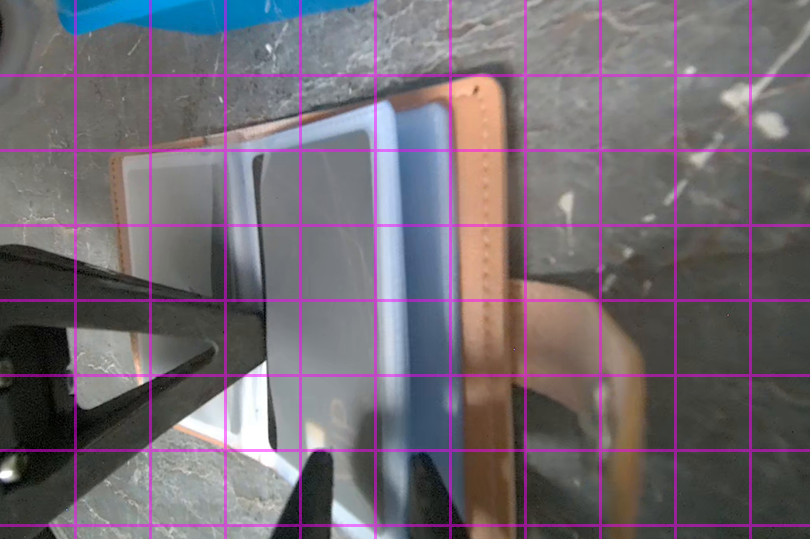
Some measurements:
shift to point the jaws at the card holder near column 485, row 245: 0.03 m right and 0.04 m up
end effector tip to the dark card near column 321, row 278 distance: 0.04 m
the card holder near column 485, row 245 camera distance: 0.09 m
